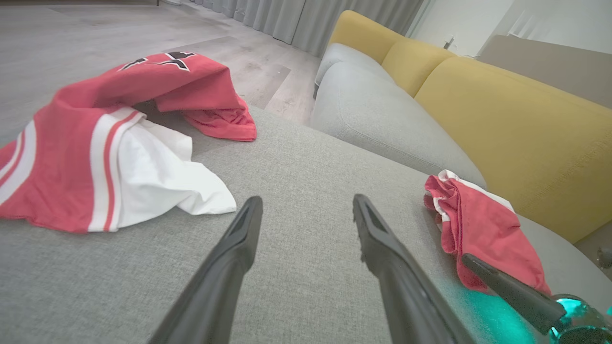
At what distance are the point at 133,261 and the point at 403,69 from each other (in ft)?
7.139

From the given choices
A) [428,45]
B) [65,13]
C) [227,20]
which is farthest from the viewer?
[227,20]

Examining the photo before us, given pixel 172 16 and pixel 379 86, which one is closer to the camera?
pixel 379 86

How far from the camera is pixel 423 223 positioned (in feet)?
1.010

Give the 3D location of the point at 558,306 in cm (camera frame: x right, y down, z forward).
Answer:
(19.9, 9.8, 17.1)

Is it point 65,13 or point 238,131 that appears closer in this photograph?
point 238,131

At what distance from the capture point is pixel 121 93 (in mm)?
195

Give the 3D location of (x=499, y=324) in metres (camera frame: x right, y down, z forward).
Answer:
(0.194, 0.143, 0.224)

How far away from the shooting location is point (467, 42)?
172.3 centimetres

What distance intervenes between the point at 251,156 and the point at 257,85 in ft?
4.800

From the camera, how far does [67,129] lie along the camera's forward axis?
0.497ft

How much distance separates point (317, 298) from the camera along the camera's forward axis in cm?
18.3

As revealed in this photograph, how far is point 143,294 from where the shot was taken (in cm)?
14.6

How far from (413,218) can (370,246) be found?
10.24 inches

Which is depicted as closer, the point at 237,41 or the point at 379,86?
the point at 379,86

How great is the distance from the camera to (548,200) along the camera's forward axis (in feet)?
2.092

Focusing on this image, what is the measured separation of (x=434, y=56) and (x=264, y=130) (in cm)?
165.6

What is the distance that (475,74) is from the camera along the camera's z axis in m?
1.084

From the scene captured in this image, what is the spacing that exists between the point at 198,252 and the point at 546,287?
14.89 inches

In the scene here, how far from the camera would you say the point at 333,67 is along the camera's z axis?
141.2 cm

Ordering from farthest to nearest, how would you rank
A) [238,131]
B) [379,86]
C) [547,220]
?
[379,86] > [547,220] > [238,131]

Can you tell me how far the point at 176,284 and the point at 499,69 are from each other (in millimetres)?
1453

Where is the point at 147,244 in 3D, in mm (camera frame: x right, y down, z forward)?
(-116, 46, 168)
